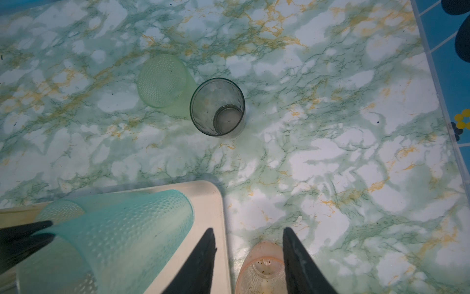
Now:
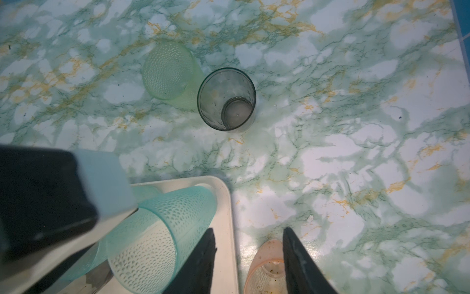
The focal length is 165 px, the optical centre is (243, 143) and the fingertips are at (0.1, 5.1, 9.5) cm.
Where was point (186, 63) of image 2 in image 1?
[179, 73]
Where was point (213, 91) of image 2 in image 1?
[205, 99]
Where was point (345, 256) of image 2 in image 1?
[332, 254]
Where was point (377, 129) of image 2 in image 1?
[358, 133]
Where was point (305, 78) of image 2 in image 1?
[291, 87]
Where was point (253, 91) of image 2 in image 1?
[243, 99]
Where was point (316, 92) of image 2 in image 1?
[302, 100]
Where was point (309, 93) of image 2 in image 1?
[295, 101]
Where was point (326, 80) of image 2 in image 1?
[310, 88]
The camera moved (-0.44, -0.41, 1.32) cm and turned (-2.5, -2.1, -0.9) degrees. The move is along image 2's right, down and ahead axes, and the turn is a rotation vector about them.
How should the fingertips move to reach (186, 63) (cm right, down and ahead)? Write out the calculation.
In image 1: (179, 73)
Lens distortion: small
Corrected for the turn = (179, 73) rotated by (2.5, 2.1, 0.9) degrees = (186, 64)
Parallax in y = 64 − 63 = 1 px, too small to triangulate
Estimated depth ≈ 21.3 cm
Right of the camera ≈ -7.5 cm
Down from the camera ≈ -9.7 cm
Offset = (right, down, depth) − fingertips = (-7.5, -9.7, 21.3) − (0.1, 5.1, 9.5) = (-7.6, -14.8, 11.8) cm
Is that point where the fingertips would close? no
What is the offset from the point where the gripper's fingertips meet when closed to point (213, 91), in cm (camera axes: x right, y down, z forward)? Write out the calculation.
In image 1: (205, 99)
Lens distortion: small
Corrected for the turn = (205, 99) rotated by (2.5, 2.1, 0.9) degrees = (212, 91)
Parallax in x = 212 − 213 = -1 px, too small to triangulate
Estimated depth ≈ 22.8 cm
Right of the camera ≈ -4.1 cm
Down from the camera ≈ -6.8 cm
Offset = (right, down, depth) − fingertips = (-4.1, -6.8, 22.8) − (0.1, 5.1, 9.5) = (-4.2, -11.9, 13.3) cm
Is that point where the fingertips would close? no
